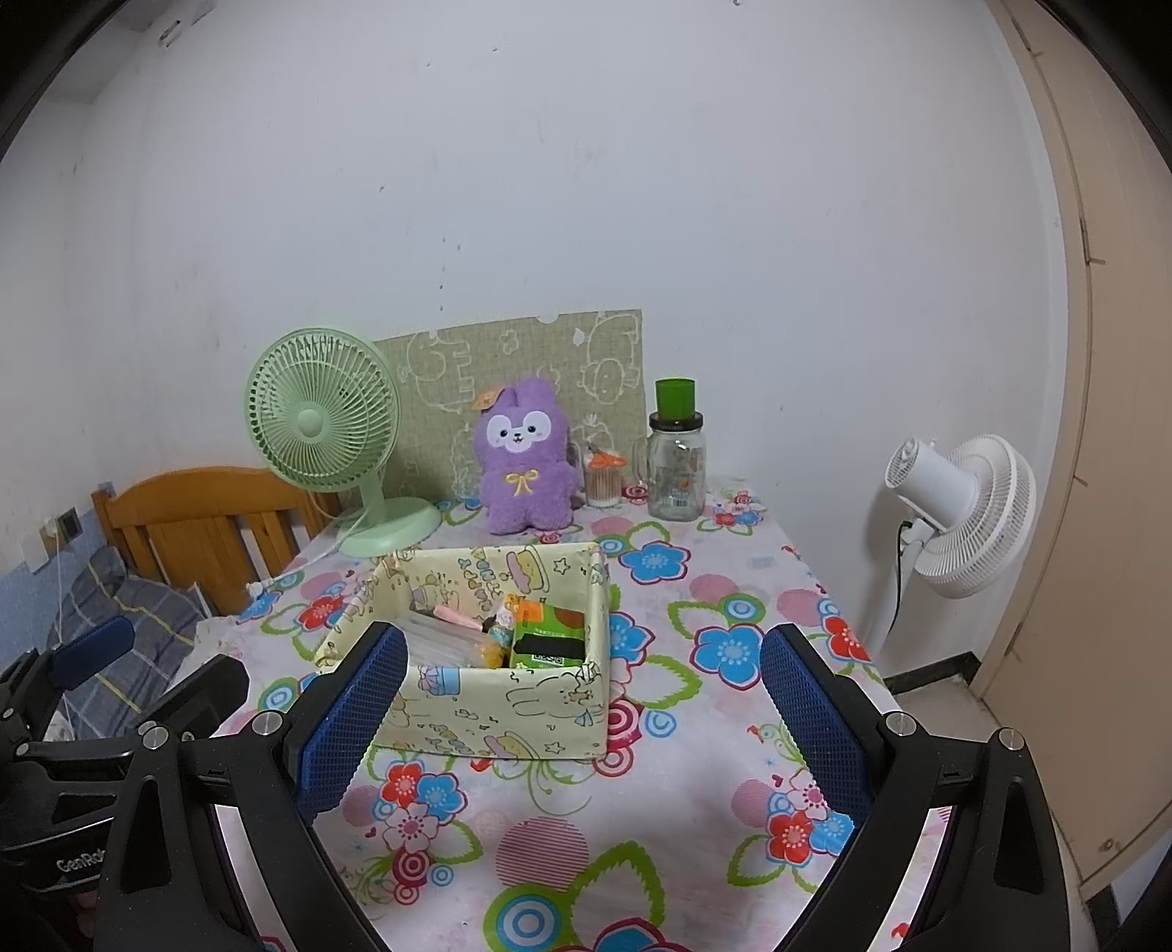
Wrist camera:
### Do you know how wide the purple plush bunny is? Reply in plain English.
Close to 12.3 cm.

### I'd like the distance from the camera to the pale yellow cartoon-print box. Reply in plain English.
Around 25.3 cm.

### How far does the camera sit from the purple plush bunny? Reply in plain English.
Somewhere near 60.7 cm.

